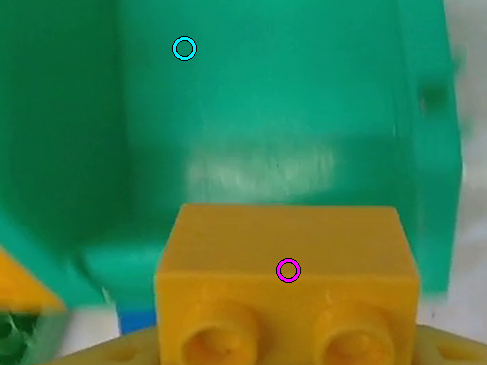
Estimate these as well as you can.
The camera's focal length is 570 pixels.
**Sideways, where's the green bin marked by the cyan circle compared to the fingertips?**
About 0.037 m to the left, I think.

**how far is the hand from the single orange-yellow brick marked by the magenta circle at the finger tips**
About 0.030 m straight-line.

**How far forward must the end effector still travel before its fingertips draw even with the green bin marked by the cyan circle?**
Approximately 0.132 m.

